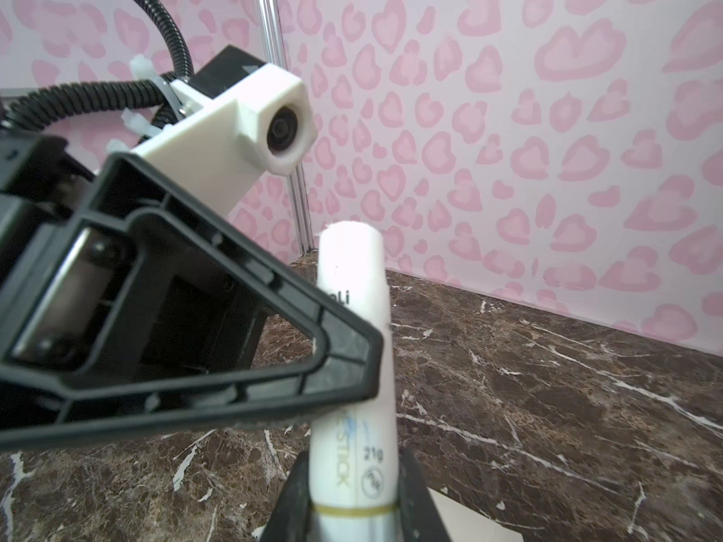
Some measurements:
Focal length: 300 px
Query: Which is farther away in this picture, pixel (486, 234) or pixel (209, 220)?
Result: pixel (486, 234)
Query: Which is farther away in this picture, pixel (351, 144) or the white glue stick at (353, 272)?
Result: pixel (351, 144)
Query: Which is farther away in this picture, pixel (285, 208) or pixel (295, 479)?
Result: pixel (285, 208)
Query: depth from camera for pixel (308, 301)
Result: around 74 millimeters
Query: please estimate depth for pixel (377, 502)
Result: around 72 millimeters
